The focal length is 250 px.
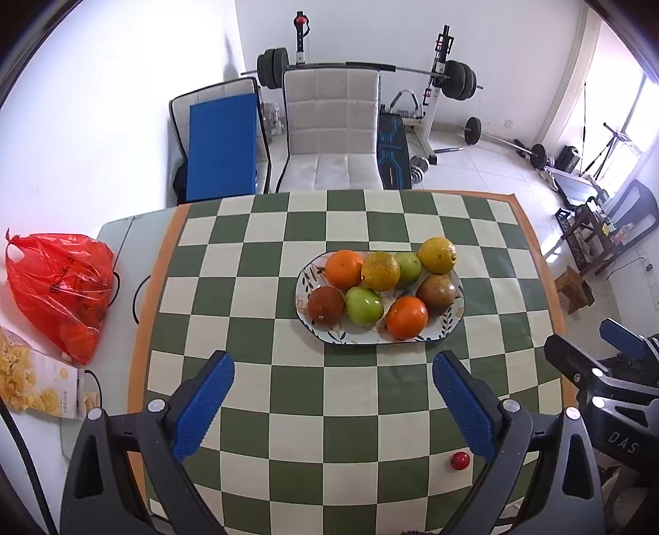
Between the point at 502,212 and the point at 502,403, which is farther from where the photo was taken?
the point at 502,212

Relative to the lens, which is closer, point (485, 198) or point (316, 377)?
point (316, 377)

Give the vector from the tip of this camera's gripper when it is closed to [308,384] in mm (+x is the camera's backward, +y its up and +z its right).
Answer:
(-215, -118, -34)

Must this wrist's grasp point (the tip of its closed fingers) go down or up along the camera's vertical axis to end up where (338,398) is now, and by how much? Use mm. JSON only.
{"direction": "down", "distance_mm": 137}

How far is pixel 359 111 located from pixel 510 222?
745 mm

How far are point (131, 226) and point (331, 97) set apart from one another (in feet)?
2.813

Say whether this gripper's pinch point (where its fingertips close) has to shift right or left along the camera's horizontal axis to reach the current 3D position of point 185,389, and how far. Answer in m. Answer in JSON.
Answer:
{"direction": "left", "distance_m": 0.054}

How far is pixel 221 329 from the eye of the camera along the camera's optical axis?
0.383 m

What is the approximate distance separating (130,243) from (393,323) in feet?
2.013

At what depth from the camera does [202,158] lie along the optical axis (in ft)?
2.675

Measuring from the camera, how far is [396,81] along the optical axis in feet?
4.999

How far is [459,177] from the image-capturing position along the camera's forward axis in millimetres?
1622

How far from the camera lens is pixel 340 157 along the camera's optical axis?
1.029m

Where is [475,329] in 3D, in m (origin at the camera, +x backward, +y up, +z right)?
(-0.378, -0.085, 0.246)

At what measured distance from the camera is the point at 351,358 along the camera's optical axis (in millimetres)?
363

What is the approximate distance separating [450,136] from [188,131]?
2.170 m

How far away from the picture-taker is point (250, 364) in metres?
0.357

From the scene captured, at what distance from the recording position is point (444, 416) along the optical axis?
316mm

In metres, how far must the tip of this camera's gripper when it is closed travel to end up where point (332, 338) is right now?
0.231

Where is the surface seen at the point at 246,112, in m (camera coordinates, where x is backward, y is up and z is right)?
(-0.771, 0.641, -0.328)

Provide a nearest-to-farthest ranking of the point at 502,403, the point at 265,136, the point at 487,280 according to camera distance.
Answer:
1. the point at 502,403
2. the point at 487,280
3. the point at 265,136

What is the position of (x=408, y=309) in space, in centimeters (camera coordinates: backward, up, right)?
(-32.8, -4.0, 10.3)

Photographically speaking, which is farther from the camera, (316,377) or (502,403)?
(316,377)

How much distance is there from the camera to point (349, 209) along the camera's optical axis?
494 millimetres

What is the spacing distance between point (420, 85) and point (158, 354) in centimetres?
233.2

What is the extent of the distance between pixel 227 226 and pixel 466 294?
47.9 centimetres

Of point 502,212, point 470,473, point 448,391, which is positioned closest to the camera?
point 448,391
